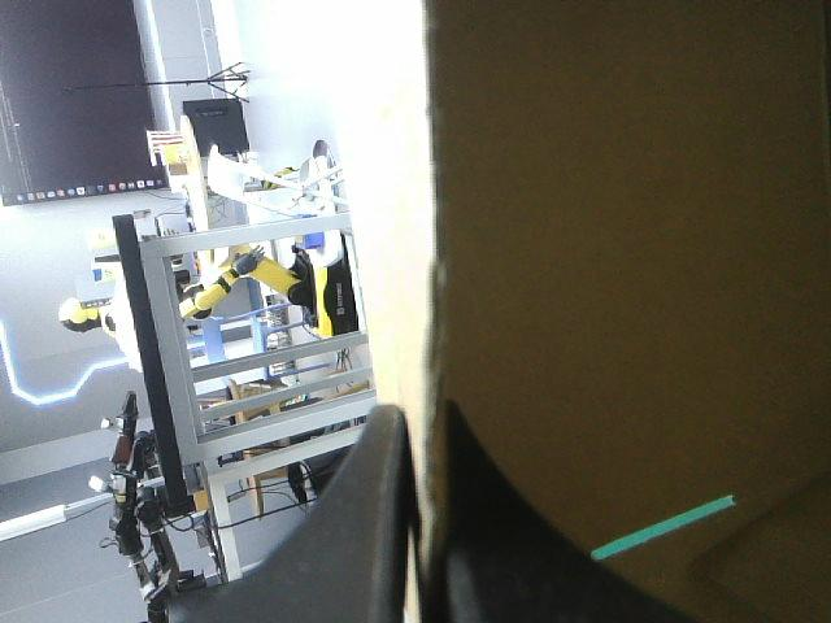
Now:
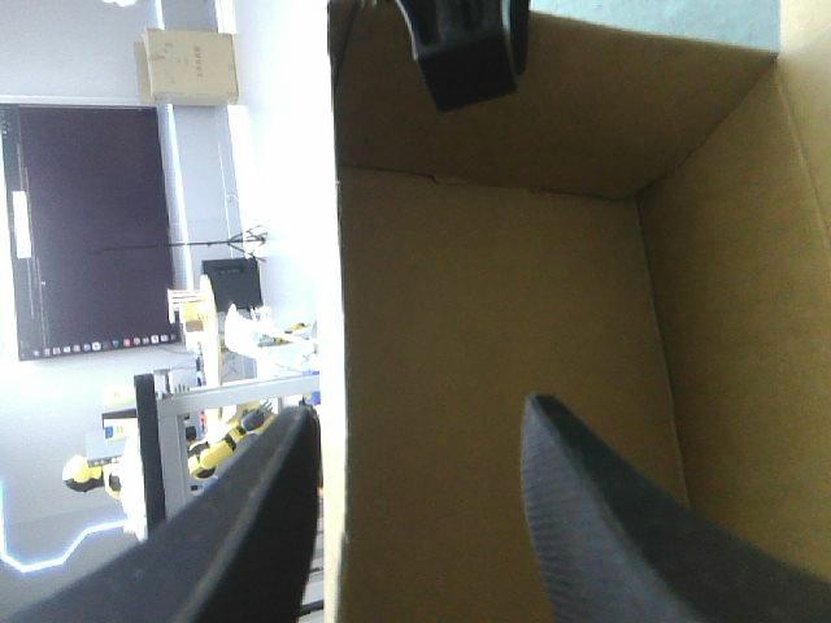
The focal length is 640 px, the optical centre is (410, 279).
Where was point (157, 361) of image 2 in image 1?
[145, 206]
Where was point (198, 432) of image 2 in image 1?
[192, 276]
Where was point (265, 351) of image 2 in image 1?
[255, 195]
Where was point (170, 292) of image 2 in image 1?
[150, 133]
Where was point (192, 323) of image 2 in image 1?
[175, 166]
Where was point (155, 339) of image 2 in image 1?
[140, 184]
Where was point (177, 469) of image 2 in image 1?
[167, 309]
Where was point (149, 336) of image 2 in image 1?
[135, 181]
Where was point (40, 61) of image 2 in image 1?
out of view
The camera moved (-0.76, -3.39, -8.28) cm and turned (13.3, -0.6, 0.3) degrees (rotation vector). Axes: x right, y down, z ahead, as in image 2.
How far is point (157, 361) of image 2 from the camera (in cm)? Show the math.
In image 1: (145, 206)
Lens distortion: small
Without the rotation = (145, 206) rotated by (-13.3, 0.6, -0.3) degrees = (153, 357)
Shift in x = 153 - 157 = -4 px, too small to triangulate
Depth by eye ≈ 501.4 cm
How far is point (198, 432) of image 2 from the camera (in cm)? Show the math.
In image 1: (192, 276)
Lens distortion: small
Without the rotation = (192, 276) rotated by (-13.3, 0.6, -0.3) degrees = (194, 428)
Shift in x = 194 - 198 = -4 px, too small to triangulate
Depth by eye ≈ 533.4 cm
